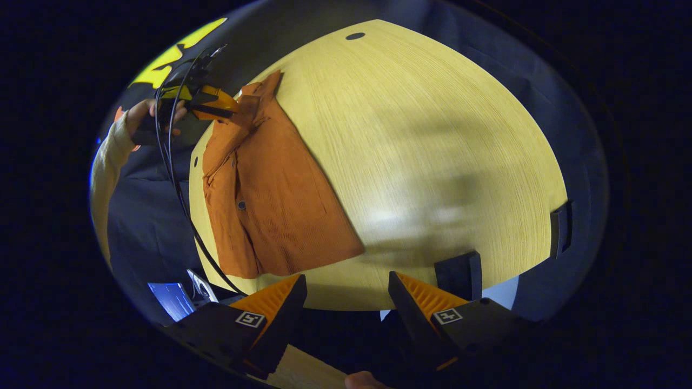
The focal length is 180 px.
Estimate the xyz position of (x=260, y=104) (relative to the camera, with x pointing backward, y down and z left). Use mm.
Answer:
(-330, -265, 214)

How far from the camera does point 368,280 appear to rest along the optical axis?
0.22m

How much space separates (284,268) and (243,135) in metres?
0.36

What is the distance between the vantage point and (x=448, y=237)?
0.18 m

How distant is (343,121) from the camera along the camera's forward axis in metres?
0.25

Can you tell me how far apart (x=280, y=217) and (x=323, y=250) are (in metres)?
0.10

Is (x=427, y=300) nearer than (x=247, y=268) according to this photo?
Yes

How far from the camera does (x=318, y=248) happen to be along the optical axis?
0.816ft

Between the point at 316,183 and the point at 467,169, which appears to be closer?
the point at 467,169

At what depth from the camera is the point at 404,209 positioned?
0.20 metres

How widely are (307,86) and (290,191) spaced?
26.0 centimetres

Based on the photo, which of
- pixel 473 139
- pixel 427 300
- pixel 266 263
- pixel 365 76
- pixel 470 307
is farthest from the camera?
pixel 266 263

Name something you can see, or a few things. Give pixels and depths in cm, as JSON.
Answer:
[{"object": "garment", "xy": [265, 183], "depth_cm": 30.5}]

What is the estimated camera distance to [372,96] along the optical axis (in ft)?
0.74

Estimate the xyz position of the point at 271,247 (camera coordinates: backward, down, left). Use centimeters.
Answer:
(-28.8, 10.2, 14.0)

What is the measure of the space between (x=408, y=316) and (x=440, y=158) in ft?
0.62

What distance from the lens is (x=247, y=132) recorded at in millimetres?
346

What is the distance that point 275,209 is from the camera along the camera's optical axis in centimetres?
28.9
